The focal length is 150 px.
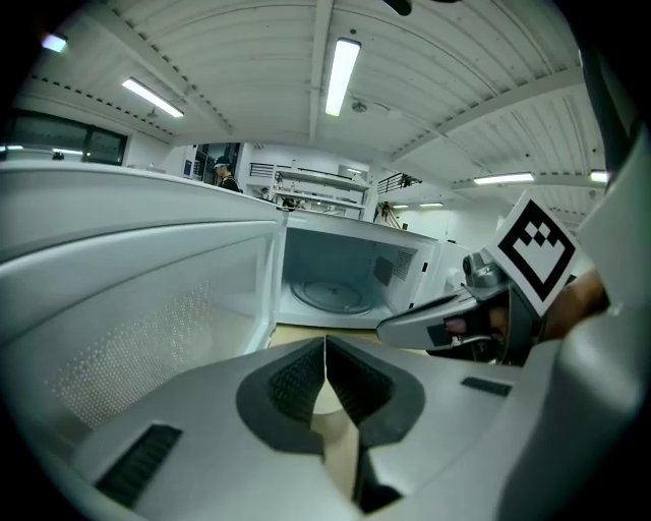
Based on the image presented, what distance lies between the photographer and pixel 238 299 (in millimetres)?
164

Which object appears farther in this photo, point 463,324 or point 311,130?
point 311,130

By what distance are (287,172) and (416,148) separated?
2.540 metres

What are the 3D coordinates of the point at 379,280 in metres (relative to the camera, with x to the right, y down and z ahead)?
(0.175, 0.061, 0.467)

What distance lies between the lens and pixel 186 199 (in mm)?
66

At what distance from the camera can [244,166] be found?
469.1cm

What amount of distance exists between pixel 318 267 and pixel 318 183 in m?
3.135

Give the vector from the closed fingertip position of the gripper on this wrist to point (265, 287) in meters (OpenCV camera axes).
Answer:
(-0.104, -0.010, 0.133)

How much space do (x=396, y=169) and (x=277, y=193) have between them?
2.809 metres

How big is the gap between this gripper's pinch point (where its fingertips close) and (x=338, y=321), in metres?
0.242

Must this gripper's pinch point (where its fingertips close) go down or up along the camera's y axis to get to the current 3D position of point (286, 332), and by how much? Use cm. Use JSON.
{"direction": "down", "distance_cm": 10.6}

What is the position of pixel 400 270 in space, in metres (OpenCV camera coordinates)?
(0.193, 0.023, 0.369)

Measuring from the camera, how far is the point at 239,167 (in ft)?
15.337

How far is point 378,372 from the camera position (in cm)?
6.0

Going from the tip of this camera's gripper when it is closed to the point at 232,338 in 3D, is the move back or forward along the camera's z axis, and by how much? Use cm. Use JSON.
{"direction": "forward", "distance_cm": 4.5}

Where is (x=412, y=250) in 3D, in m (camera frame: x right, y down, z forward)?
(0.206, -0.024, 0.331)

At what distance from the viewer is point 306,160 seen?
4.685 meters

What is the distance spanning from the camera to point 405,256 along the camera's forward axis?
0.355 m

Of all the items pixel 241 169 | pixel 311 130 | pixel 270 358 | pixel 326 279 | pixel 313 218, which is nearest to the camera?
pixel 270 358

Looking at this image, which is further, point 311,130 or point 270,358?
point 311,130

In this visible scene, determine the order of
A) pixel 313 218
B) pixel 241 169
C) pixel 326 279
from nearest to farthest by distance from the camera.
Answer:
pixel 313 218 < pixel 326 279 < pixel 241 169

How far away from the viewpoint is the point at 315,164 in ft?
15.550

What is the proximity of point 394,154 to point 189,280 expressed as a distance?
422.2 centimetres

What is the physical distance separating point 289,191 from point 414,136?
104.68 inches

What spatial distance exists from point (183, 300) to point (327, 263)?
1.651 ft

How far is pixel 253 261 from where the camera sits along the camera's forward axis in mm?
191

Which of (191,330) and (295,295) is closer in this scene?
(191,330)
